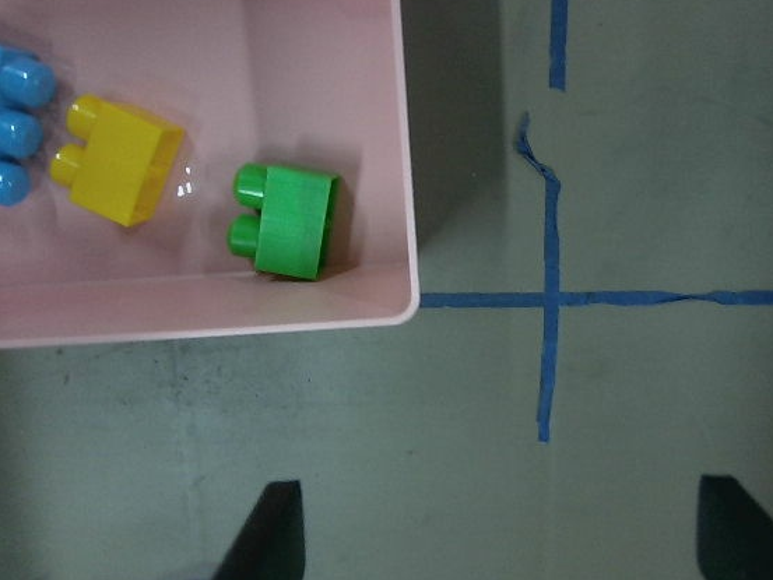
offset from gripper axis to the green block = 110 mm left, then 43 mm up
